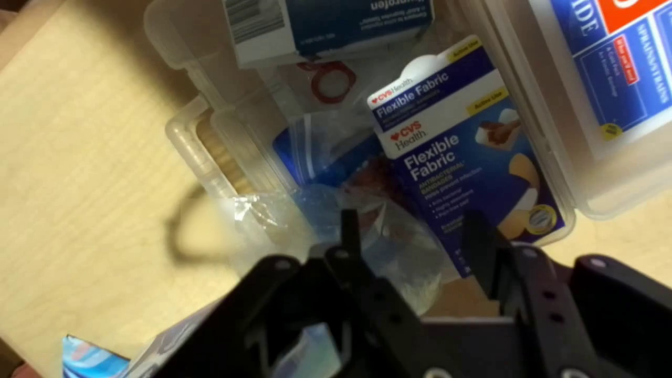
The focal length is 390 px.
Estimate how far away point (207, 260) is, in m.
0.368
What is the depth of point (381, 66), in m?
0.259
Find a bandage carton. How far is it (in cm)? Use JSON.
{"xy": [461, 146], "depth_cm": 22.0}
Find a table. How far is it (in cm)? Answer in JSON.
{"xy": [79, 183], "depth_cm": 35.7}
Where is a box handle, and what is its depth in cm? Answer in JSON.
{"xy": [195, 156], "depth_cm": 27.4}
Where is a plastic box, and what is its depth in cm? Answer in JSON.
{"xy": [173, 32], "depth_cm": 23.6}
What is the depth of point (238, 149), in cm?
25.9
